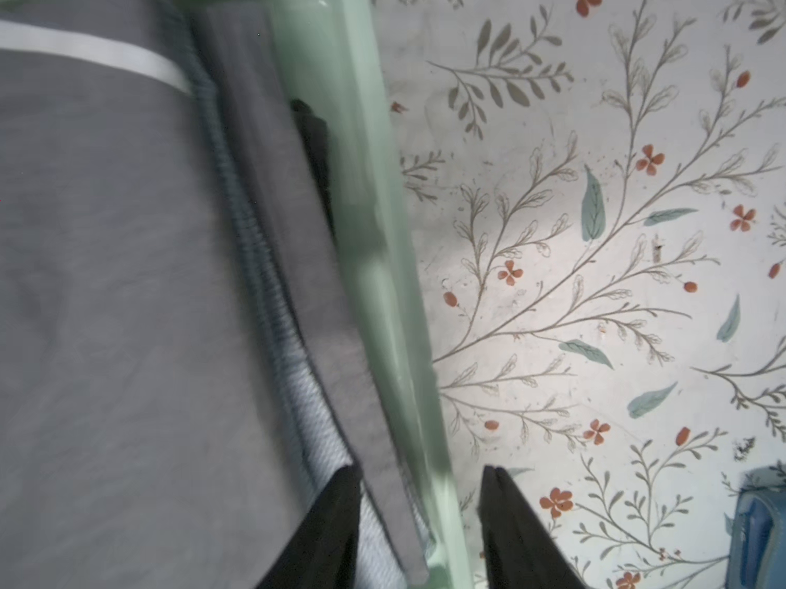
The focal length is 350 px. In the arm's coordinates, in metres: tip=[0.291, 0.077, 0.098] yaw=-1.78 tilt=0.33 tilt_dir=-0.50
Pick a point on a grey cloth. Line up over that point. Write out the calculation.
Grey cloth: at (118, 477)
Going straight down, the gripper lands at: (412, 362)
Error right in the picture ≈ -0.111 m
Error up in the picture ≈ -0.021 m
Picture right, in the arm's axes = (cos(yaw), sin(yaw)) = (cos(-1.78), sin(-1.78)) = (-0.208, -0.978)
Picture up, in the arm's axes = (-sin(yaw), cos(yaw)) = (0.978, -0.208)
Move = error right × picture right + error up × picture up = -0.111 × (-0.208, -0.978) + (-0.021) × (0.978, -0.208) = (0.003, 0.113) m
Target = tip + move = (0.291, 0.077) + (0.003, 0.113) = (0.294, 0.190) m
Length of the move = √(0.003² + 0.113²) = 0.113 m
Lined up already (within 0.02 m)? 0.113 ≥ 0.02, so no
